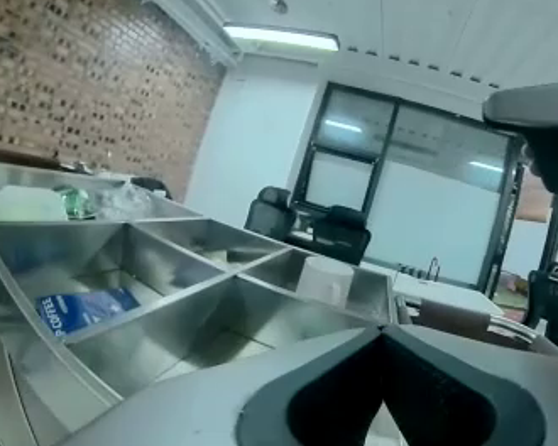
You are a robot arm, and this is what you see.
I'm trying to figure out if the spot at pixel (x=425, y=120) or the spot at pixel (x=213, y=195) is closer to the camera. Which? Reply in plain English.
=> The spot at pixel (x=425, y=120) is closer.
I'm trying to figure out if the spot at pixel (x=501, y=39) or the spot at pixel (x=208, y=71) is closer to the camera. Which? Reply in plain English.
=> The spot at pixel (x=501, y=39) is closer.
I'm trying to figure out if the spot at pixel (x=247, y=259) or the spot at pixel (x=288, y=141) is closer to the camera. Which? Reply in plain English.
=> The spot at pixel (x=247, y=259) is closer.
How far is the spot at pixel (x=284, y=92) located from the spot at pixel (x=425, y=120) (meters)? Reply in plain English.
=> Around 1.80m.
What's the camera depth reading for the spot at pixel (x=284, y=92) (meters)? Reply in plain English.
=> Looks like 2.93m.
